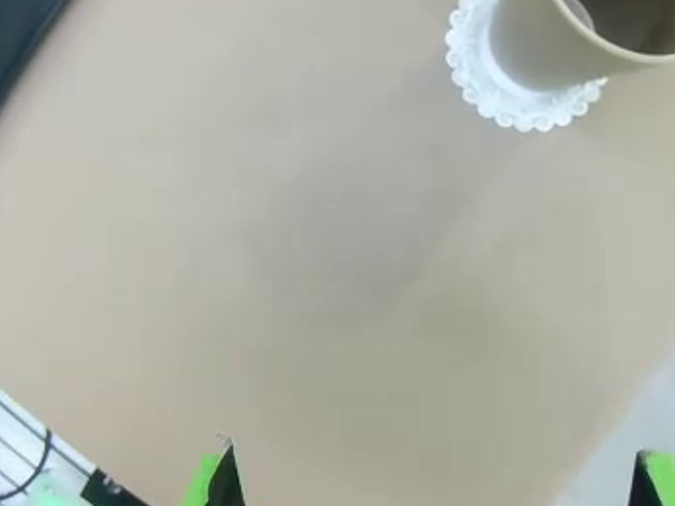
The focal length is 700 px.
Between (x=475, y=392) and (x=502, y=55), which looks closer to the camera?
(x=502, y=55)

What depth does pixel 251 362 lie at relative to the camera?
41.1 centimetres

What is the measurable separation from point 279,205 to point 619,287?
0.21 m

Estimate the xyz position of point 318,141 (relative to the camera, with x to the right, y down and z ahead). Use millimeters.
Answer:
(-12, -63, 399)

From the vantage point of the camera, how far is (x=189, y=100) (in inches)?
15.74

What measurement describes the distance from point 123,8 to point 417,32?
0.18m

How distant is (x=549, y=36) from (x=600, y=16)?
0.13 meters

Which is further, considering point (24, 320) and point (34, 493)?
point (34, 493)

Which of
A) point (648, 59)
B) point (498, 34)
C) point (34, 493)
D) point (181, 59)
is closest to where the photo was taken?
point (648, 59)

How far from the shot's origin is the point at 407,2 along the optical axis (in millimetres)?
390

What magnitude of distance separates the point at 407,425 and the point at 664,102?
250 millimetres

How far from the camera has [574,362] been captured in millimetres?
404

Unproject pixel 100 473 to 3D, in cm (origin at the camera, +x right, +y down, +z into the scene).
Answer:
(-20.4, 18.3, 55.7)

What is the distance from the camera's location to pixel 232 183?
40.3cm

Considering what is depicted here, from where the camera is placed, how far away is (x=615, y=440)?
1333 millimetres

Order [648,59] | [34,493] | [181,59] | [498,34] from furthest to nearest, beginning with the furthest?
[34,493] > [181,59] > [498,34] > [648,59]

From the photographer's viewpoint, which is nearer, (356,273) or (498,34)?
(498,34)

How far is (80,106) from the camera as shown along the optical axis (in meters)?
0.40

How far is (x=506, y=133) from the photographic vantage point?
39.5 cm

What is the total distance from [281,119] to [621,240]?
21.2 centimetres

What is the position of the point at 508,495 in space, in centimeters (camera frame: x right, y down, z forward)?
(10.4, 15.1, 41.3)

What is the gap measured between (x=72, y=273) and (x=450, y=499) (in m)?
0.27

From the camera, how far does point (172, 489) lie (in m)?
0.42
